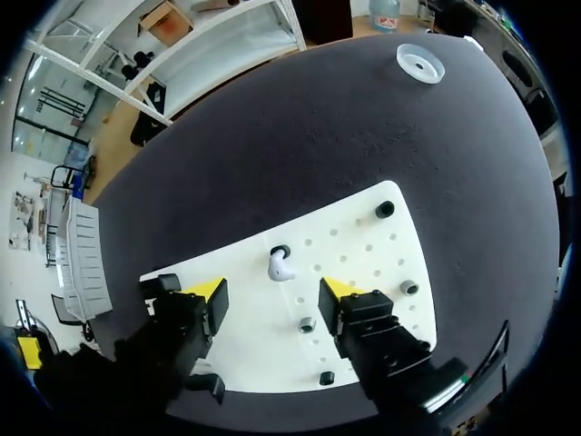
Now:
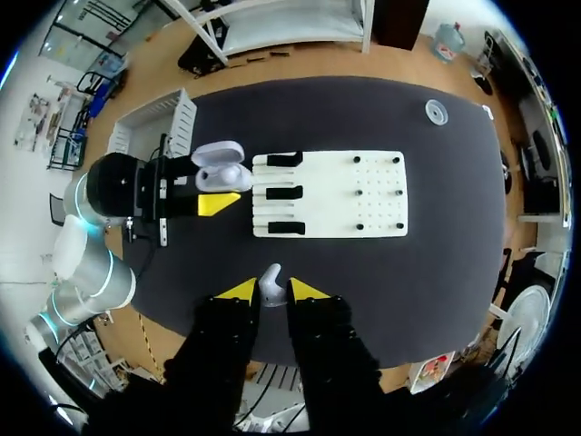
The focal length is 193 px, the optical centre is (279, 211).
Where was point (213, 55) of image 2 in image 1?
[157, 122]
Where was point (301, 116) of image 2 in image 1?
[171, 192]
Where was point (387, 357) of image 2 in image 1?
out of view
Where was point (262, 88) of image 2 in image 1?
[134, 165]
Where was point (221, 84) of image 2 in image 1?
hidden
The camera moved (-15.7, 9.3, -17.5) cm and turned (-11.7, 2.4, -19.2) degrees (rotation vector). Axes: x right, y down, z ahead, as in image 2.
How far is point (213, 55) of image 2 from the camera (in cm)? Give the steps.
In image 1: (157, 122)
Lens distortion: too large to triangulate
Depth ≈ 111.1 cm
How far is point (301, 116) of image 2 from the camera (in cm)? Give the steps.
In image 1: (171, 192)
Lens distortion: too large to triangulate
Depth ≈ 35.5 cm
